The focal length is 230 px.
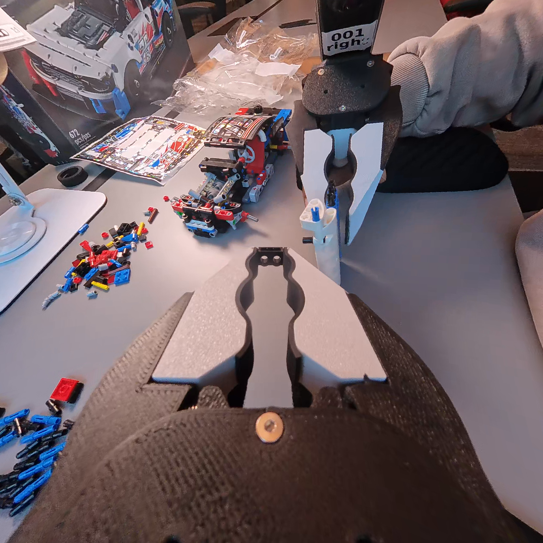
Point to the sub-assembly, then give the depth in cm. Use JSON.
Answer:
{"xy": [323, 223], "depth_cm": 15.9}

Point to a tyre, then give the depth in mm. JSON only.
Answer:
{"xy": [72, 176], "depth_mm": 386}

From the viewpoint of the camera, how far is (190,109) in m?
0.483

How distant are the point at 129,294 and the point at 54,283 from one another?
105 millimetres

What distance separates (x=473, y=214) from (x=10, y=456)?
1.594ft

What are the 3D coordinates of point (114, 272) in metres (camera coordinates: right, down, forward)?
(-0.184, 0.001, 0.268)

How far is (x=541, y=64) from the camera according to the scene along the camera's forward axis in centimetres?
23.3

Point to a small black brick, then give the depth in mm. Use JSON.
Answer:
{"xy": [270, 258], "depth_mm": 140}

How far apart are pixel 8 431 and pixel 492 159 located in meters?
0.551

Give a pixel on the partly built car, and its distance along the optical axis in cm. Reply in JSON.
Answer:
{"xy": [232, 176], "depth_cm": 29.0}

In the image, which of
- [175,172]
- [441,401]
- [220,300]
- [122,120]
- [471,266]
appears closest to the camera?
[441,401]

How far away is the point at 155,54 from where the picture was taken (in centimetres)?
49.1

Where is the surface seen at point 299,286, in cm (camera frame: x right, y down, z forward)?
(1.2, 0.6, 10.0)

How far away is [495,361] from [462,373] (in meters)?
0.028

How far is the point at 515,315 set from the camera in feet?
0.630

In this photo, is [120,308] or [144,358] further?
[120,308]

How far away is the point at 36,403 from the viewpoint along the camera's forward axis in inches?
7.77

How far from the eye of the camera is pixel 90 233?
318 millimetres

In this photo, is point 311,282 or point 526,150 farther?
point 526,150

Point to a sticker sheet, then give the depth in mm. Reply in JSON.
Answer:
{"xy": [141, 147], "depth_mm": 405}

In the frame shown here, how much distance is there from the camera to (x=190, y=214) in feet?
0.900

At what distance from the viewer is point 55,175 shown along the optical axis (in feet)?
1.381

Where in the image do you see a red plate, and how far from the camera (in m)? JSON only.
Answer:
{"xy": [65, 389], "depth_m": 0.198}
